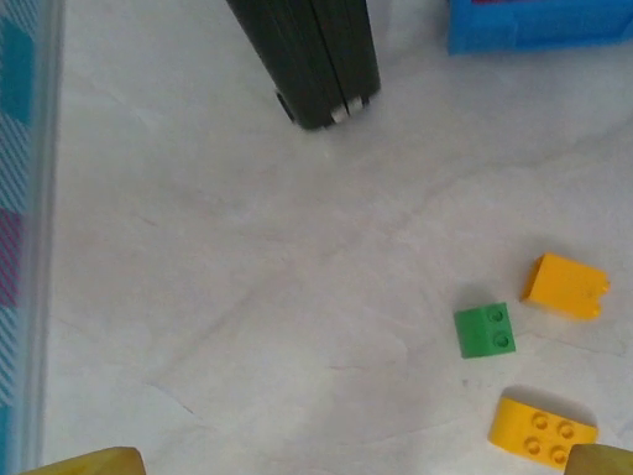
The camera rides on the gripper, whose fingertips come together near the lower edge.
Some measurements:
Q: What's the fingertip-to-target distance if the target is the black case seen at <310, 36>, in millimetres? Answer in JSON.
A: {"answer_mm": 229}
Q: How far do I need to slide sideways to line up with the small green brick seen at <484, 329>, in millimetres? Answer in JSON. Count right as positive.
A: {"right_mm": 85}
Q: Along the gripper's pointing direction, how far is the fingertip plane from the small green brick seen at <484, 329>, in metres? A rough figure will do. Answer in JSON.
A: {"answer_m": 0.20}
